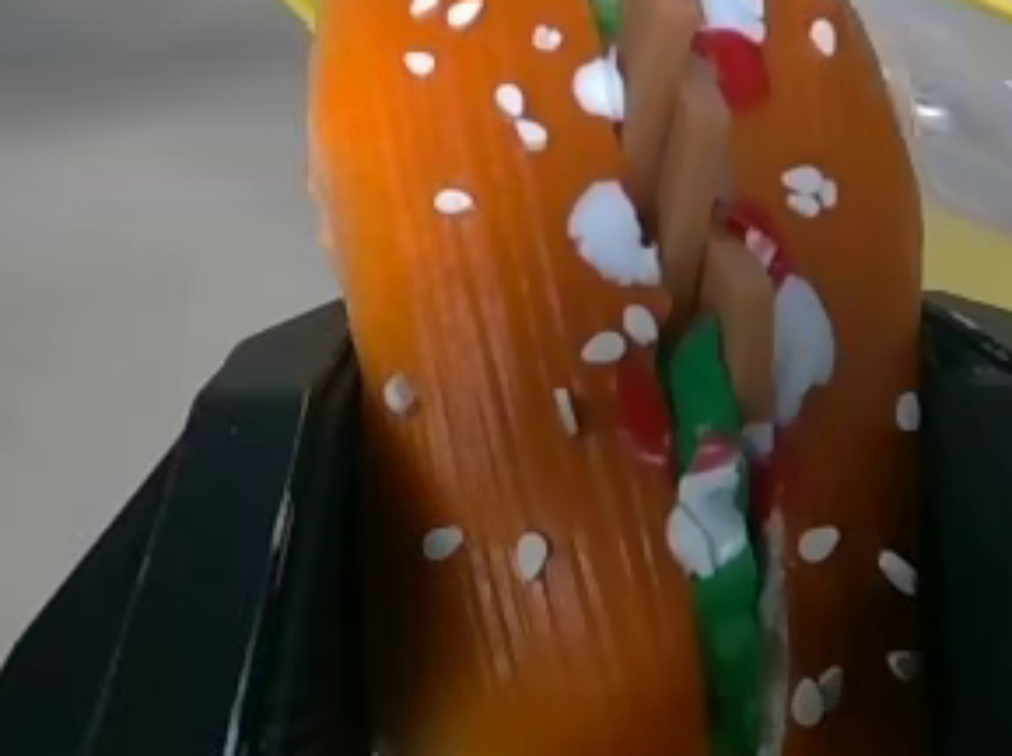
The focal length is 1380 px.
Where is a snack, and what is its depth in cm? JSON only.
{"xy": [607, 148], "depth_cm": 7.4}
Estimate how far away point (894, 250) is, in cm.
7.9
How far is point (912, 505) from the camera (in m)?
0.077
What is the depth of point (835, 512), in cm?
7.3
